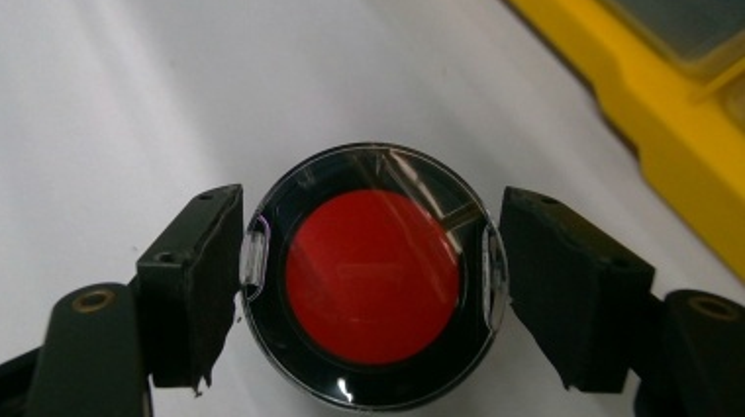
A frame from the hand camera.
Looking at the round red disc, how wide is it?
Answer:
3.3 cm
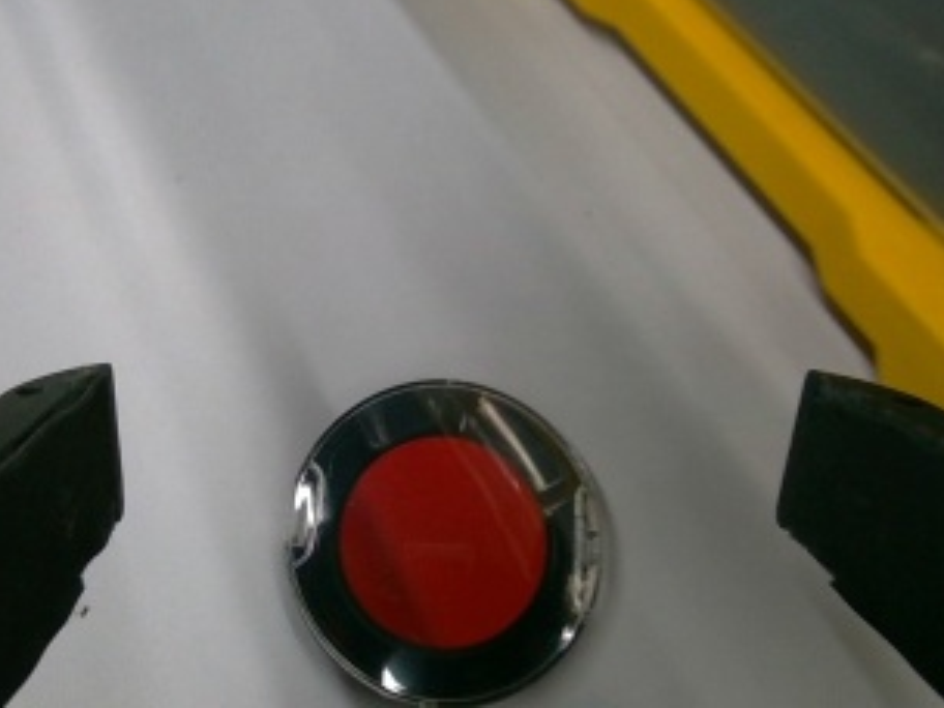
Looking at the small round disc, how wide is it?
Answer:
6.2 cm
